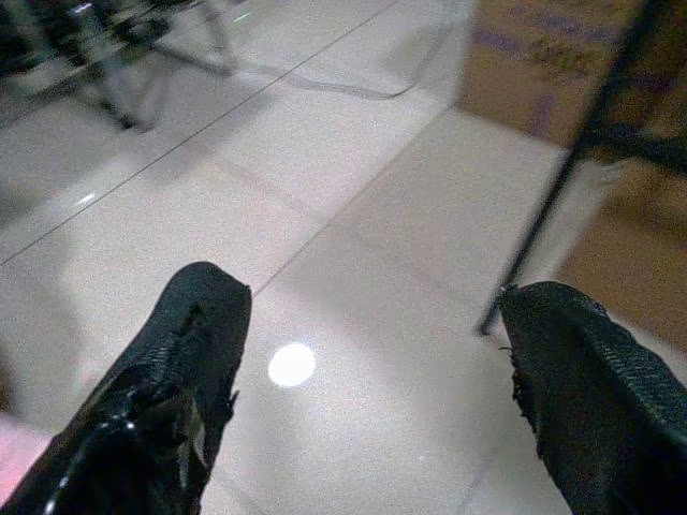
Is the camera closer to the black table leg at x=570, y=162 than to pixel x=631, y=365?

nope

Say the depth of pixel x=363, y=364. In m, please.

0.838 metres

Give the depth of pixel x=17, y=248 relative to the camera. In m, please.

1.053 metres

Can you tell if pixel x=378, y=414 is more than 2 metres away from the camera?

nope

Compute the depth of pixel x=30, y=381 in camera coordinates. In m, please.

0.851 metres

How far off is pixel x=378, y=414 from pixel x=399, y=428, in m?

0.044 metres

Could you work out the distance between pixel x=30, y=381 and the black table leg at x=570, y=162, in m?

1.023 metres

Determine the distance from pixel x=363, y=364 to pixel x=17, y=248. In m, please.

0.880 metres

